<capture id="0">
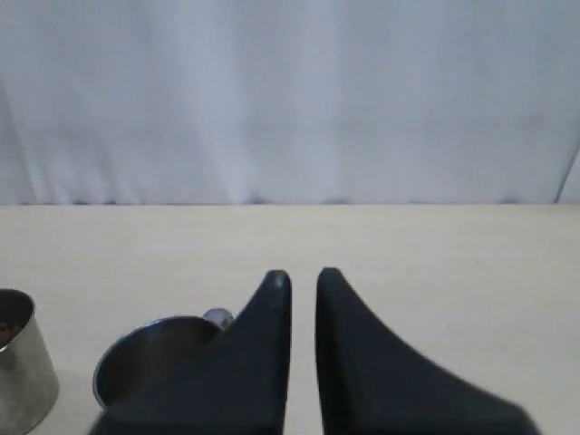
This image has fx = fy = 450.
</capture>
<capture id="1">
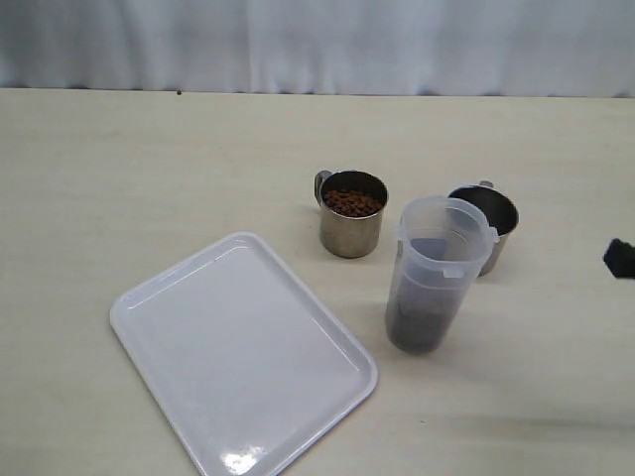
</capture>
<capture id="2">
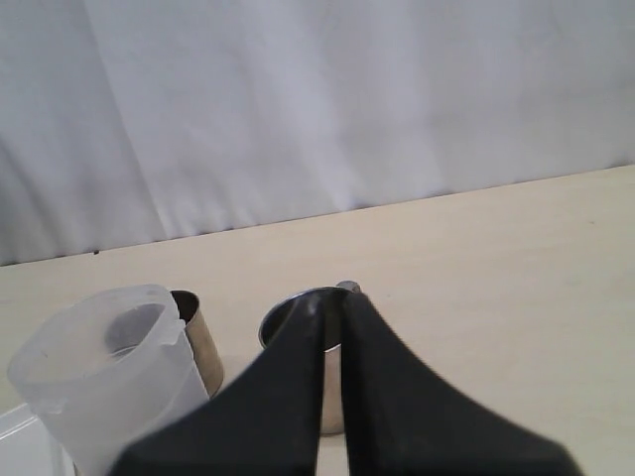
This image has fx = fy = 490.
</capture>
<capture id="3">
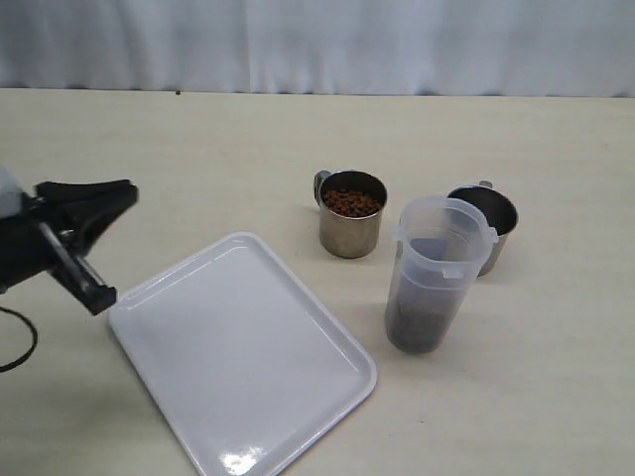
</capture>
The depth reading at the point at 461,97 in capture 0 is 56.3 centimeters.
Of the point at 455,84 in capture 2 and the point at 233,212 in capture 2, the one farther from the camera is the point at 233,212 in capture 2.
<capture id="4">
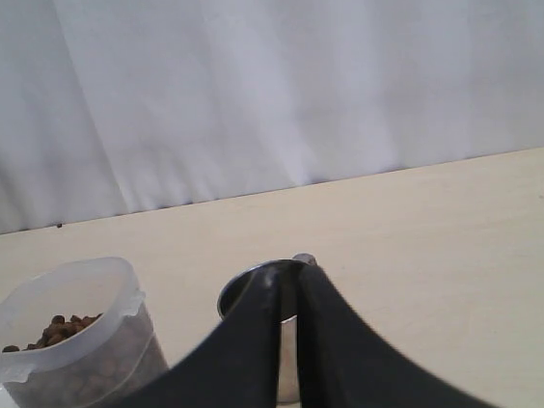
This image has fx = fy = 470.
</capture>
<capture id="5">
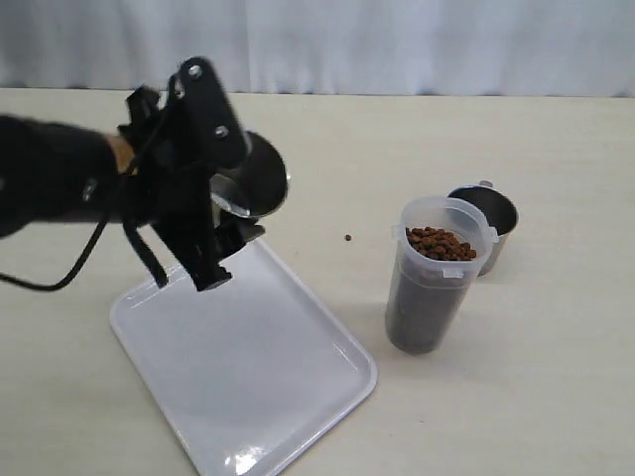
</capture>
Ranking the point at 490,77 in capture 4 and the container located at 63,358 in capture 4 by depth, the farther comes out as the point at 490,77 in capture 4.
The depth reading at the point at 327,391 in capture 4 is 6.5 centimeters.
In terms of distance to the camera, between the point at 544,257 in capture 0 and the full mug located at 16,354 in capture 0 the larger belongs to the point at 544,257 in capture 0.
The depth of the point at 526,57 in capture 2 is 62.1 centimeters.
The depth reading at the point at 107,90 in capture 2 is 69.3 centimeters.
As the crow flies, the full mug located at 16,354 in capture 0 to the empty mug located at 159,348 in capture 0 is 9.7 centimeters.
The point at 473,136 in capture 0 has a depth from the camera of 59.0 centimeters.
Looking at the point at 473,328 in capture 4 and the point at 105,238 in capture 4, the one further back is the point at 105,238 in capture 4.
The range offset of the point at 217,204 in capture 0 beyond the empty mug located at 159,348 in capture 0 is 32.7 centimeters.
